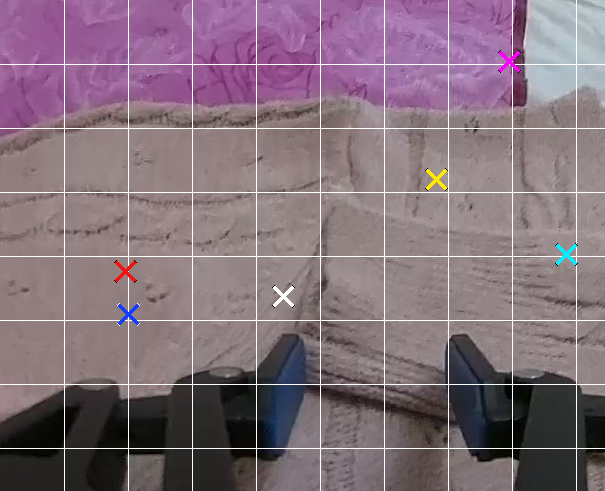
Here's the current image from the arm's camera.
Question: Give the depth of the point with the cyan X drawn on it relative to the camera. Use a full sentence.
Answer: The image puts the point with the cyan X drawn on it at a depth of 21.8 cm.

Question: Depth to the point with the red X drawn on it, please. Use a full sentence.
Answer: The image puts the point with the red X drawn on it at a depth of 20.0 cm.

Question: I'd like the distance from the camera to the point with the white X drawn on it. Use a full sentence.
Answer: The distance from the camera to the point with the white X drawn on it is 20.1 cm.

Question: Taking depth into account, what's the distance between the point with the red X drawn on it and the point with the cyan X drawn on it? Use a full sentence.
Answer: Straight-line distance, the point with the red X drawn on it to the point with the cyan X drawn on it: 16.5 cm.

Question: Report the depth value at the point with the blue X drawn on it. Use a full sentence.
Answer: The camera is separated from the point with the blue X drawn on it by 18.7 cm.

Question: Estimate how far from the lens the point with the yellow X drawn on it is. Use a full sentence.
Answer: Judging by eye, the point with the yellow X drawn on it is 25.0 cm from the camera.

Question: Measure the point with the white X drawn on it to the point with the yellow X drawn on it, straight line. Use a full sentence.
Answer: Measured in 3D, the distance from the point with the white X drawn on it to the point with the yellow X drawn on it is 9.3 cm.

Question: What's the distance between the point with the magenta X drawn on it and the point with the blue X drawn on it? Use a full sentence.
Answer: The vector from the point with the magenta X drawn on it to the point with the blue X drawn on it has a length of 27.4 cm.

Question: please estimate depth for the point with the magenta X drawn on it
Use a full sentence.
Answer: In camera coordinates, the point with the magenta X drawn on it has a depth of 33.8 cm.

